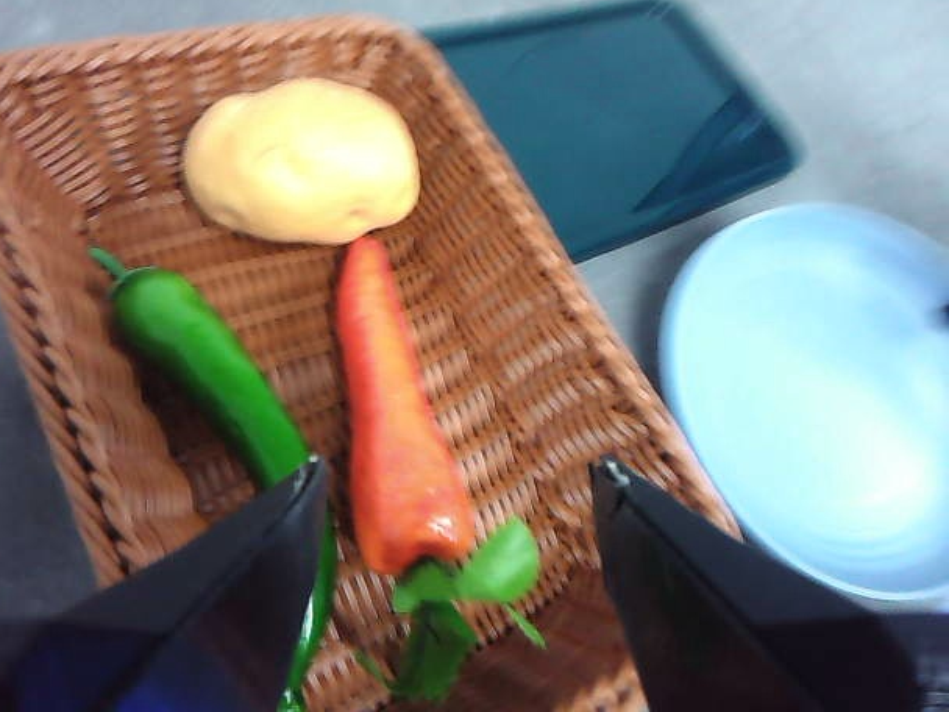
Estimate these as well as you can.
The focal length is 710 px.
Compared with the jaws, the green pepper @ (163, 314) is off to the left.
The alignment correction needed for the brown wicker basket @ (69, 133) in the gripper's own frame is 0.152 m left and 0.049 m up.
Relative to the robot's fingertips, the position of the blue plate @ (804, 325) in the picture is higher.
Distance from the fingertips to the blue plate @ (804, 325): 0.342 m.
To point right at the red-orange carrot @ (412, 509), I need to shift 0.016 m left and 0.069 m down.
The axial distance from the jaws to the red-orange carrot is 0.092 m.
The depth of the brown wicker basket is 0.277 m.
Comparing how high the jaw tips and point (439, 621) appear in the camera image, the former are higher.
